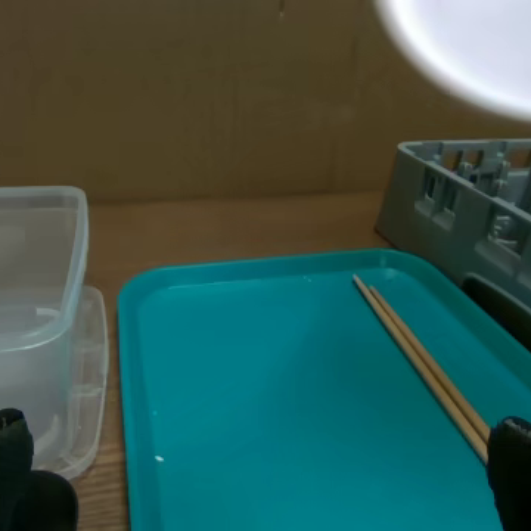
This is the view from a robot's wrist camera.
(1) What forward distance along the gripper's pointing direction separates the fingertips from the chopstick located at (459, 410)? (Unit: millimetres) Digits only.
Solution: 178
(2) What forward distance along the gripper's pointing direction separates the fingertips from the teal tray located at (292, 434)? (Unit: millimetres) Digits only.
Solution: 156
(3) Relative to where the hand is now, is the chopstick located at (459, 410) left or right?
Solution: right
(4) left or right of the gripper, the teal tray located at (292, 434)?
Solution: right
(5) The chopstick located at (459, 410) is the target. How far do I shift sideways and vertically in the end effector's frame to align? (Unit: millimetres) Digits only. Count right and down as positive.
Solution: (134, 158)
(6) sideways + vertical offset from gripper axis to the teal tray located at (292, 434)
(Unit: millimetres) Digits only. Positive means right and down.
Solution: (20, 158)
